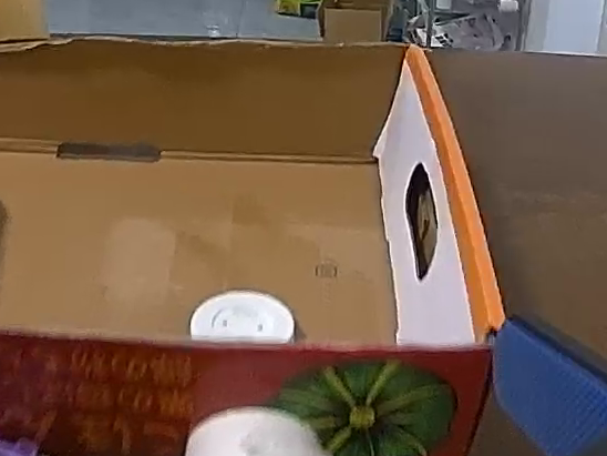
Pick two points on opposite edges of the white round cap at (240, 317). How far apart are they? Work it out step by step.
Real size ~ 4.0 cm
Edge pixels: (191, 317), (295, 317)
Apparent size = 295 - 191 = 104 px
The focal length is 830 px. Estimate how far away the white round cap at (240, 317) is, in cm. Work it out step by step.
Depth = focal length * real size / apparent size = 830 * 4.0 / 104 = 31.9 cm
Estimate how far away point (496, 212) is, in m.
0.403
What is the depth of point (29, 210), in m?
0.404
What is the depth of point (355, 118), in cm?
43.2
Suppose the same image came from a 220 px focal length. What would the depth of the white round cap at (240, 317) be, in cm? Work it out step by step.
Depth = focal length * real size / apparent size = 220 * 4.0 / 104 = 8.5 cm
